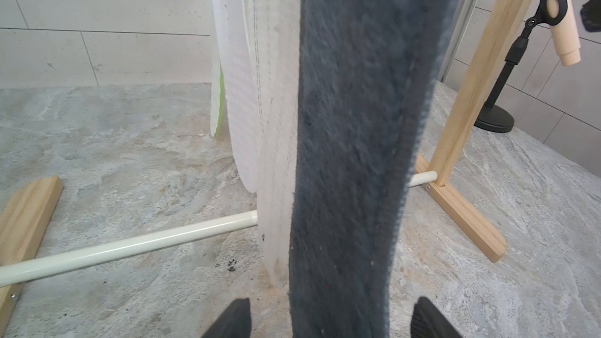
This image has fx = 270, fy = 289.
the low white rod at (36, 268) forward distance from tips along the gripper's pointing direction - 7.3 centimetres
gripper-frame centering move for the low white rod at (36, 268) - 20.8 centimetres left; 6.6 centimetres down
